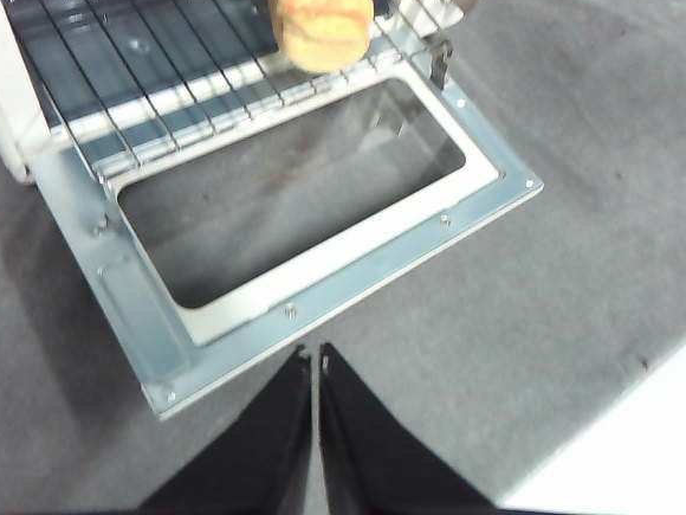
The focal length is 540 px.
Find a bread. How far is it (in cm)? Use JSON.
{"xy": [322, 11], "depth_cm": 30.8}
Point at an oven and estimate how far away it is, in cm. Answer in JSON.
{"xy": [234, 194], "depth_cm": 37.4}
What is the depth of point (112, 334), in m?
0.316
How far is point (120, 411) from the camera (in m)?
0.298
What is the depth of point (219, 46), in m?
0.394
